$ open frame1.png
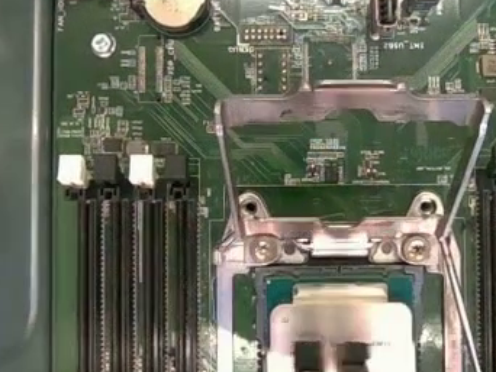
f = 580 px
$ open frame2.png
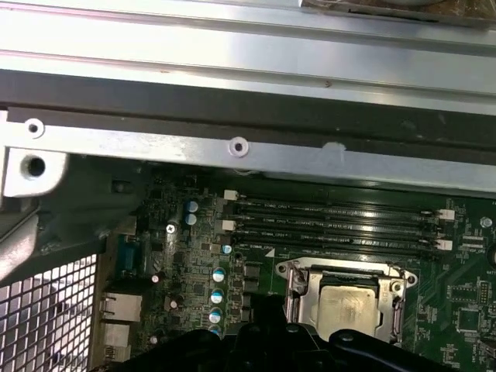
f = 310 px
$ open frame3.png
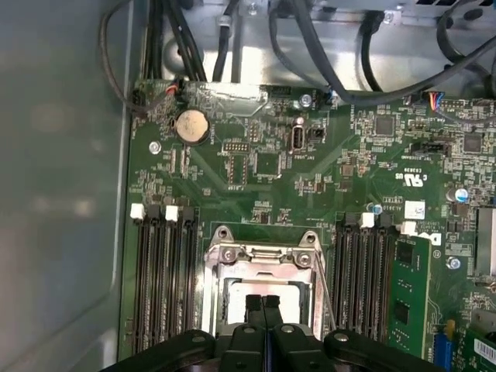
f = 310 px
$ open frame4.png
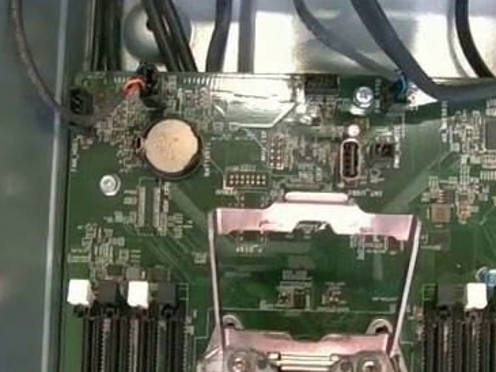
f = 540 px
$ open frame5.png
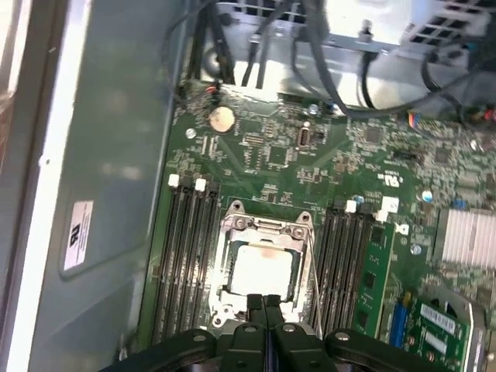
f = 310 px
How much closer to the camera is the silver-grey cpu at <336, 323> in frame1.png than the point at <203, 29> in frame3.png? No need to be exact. 4 centimeters
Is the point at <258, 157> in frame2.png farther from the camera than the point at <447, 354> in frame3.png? No
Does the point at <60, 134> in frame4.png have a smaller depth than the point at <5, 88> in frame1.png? No
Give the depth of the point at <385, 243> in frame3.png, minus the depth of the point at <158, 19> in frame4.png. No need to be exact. -4 centimeters
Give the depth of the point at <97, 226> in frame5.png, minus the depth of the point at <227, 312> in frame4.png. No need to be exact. -4 centimeters
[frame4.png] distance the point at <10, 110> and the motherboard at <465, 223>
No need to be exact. 16 centimeters
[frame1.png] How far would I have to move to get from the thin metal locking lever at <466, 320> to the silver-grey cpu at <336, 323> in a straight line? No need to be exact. 4 centimeters
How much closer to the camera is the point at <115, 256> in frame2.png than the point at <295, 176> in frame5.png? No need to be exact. 4 centimeters
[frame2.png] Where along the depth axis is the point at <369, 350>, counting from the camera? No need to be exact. 10 centimeters
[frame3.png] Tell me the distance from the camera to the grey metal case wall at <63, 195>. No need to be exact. 13 centimeters
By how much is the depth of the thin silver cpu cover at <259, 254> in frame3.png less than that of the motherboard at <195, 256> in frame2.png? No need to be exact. 3 centimeters
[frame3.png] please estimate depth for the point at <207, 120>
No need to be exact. 19 centimeters
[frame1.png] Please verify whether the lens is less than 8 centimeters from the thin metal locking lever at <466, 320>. No
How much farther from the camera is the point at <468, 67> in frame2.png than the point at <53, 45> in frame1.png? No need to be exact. 7 centimeters
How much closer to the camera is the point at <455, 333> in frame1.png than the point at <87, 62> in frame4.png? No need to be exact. 5 centimeters
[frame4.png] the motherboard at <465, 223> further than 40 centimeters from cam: No
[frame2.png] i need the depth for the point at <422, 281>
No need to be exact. 22 centimeters
